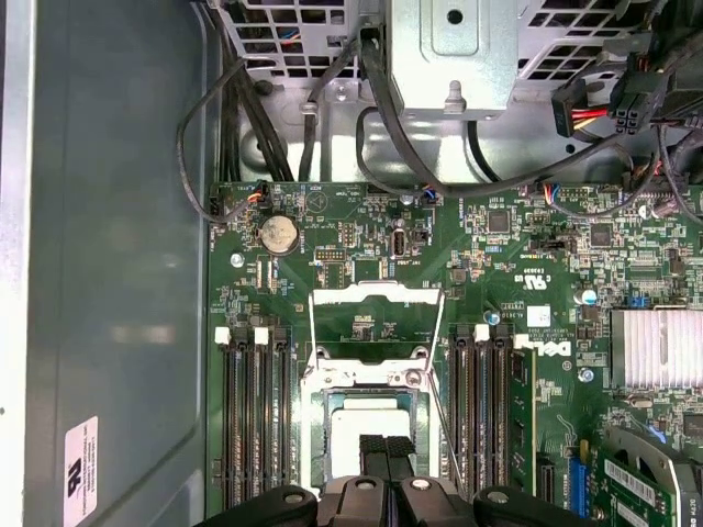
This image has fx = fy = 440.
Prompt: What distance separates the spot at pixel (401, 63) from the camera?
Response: about 6.4 in

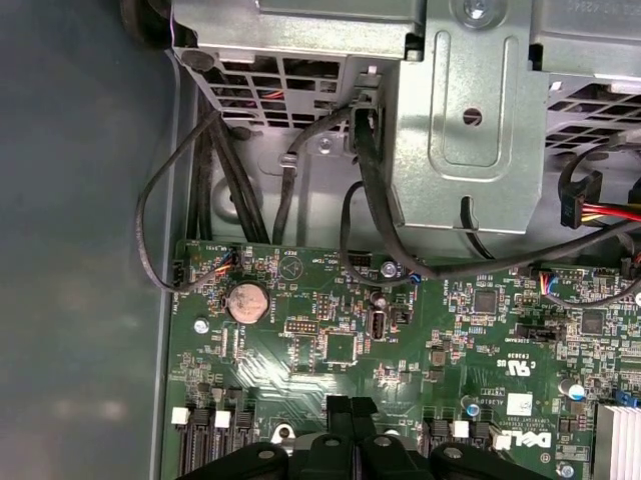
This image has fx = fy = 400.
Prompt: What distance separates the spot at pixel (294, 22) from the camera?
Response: about 4.9 in

